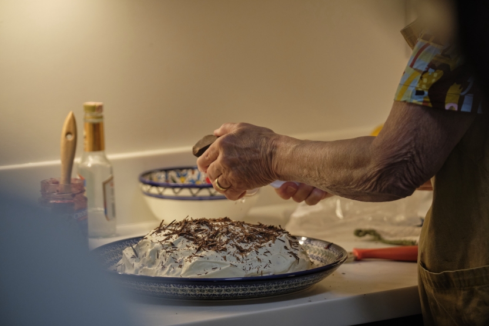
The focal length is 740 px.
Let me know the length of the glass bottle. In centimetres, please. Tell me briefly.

Looks like 23.1 centimetres.

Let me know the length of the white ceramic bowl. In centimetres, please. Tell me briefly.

Looks like 19.2 centimetres.

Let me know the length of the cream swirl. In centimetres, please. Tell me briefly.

Looks like 23.4 centimetres.

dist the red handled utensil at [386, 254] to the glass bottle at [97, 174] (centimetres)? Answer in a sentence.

It comes to 50.5 centimetres.

